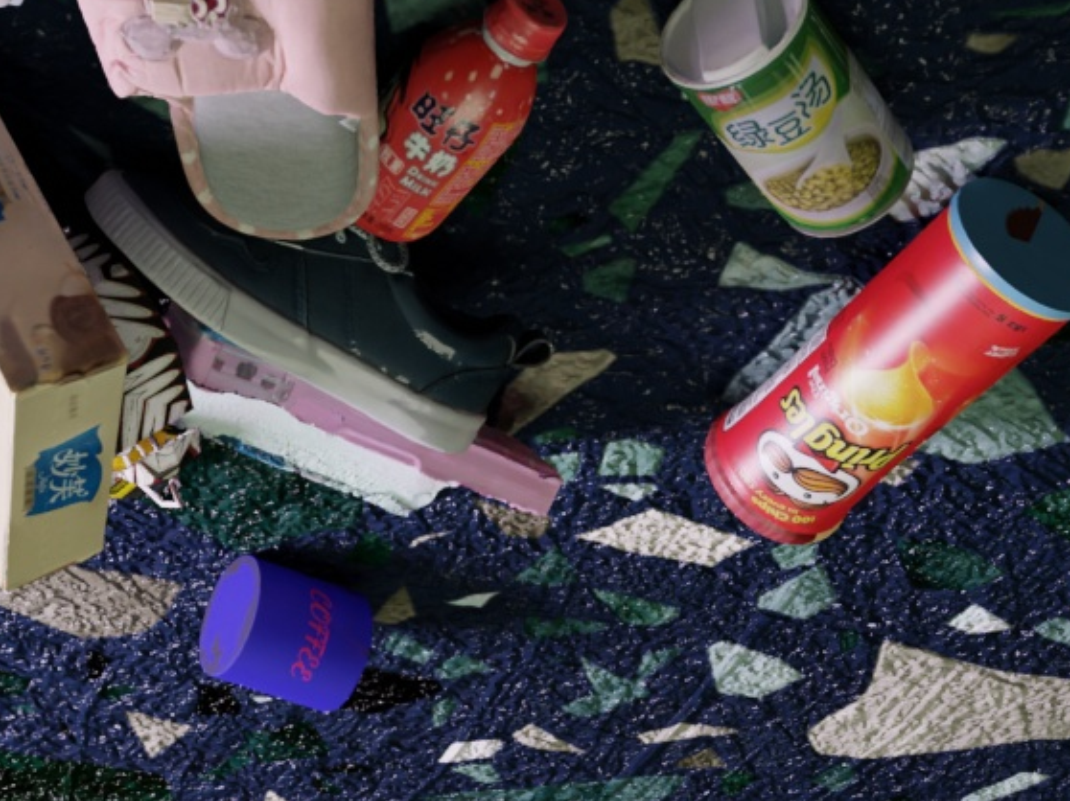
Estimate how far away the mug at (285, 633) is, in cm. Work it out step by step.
Edge pixels: (208, 608), (367, 662)
True size across the view: about 10.9 cm
Size in the image = sqrt((367 - 208)^2 + (662 - 608)^2) = 168 px
Focal length: about 1760 px
Distance = focal length * true size / size in the image = 1760 * 10.9 / 168 = 114.2 cm
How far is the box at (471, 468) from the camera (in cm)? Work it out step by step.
Edge pixels: (178, 344), (558, 488)
True size across the view: about 22.6 cm
Size in the image = sqrt((558 - 178)^2 + (488 - 344)^2) = 406 px
Distance = focal length * true size / size in the image = 1760 * 22.6 / 406 = 98.0 cm
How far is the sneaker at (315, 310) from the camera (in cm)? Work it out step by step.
Edge pixels: (93, 186), (498, 402)
True size across the view: about 22.4 cm
Size in the image = sqrt((498 - 93)^2 + (402 - 186)^2) = 459 px
Distance = focal length * true size / size in the image = 1760 * 22.4 / 459 = 85.9 cm
